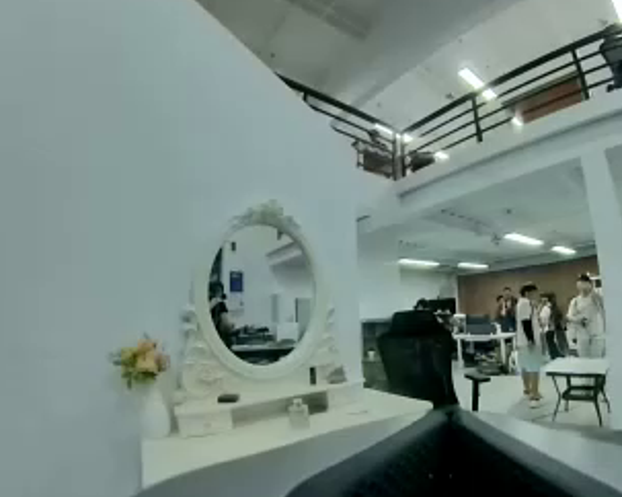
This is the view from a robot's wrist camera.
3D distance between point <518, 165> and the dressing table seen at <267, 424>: 301 cm
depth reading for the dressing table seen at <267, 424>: 115 cm
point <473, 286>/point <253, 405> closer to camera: point <253, 405>
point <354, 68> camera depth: 571 cm
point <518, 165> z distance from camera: 257 cm
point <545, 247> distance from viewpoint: 464 cm
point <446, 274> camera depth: 598 cm
